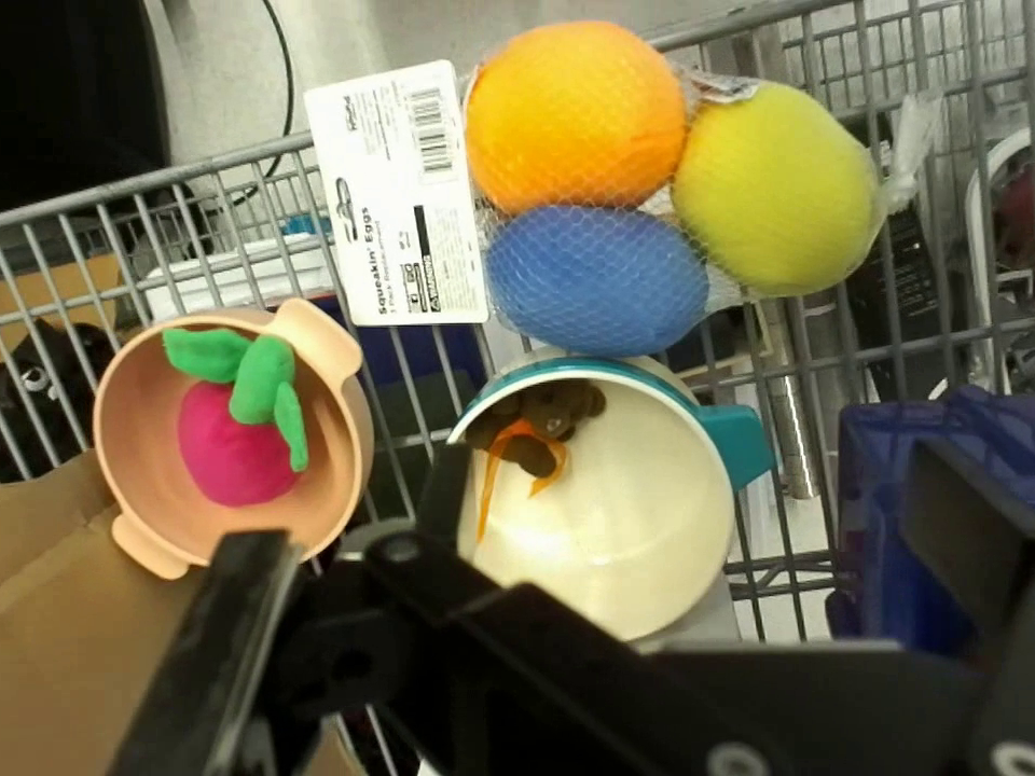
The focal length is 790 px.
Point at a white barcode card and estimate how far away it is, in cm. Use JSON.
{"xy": [383, 116], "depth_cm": 32.0}
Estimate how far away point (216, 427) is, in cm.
34.1
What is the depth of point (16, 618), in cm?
31.8
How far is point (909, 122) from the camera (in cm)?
30.5
